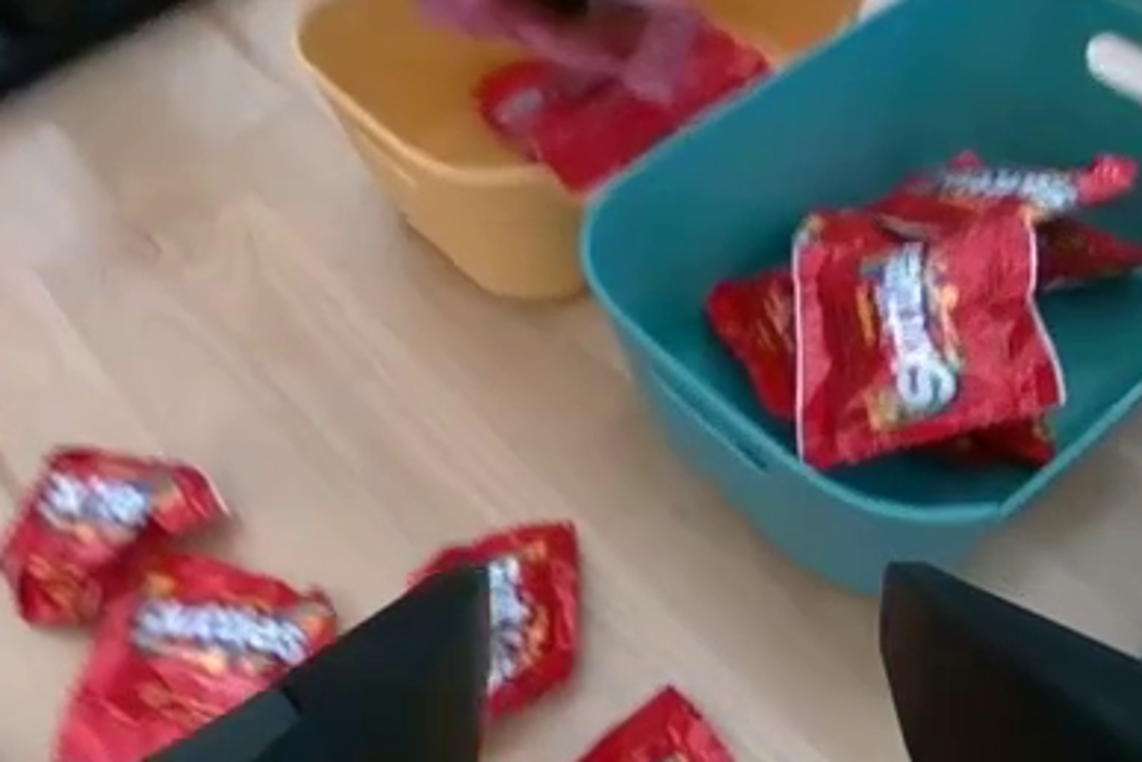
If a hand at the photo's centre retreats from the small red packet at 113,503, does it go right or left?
Right.
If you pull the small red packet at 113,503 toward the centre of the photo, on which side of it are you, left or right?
Right.
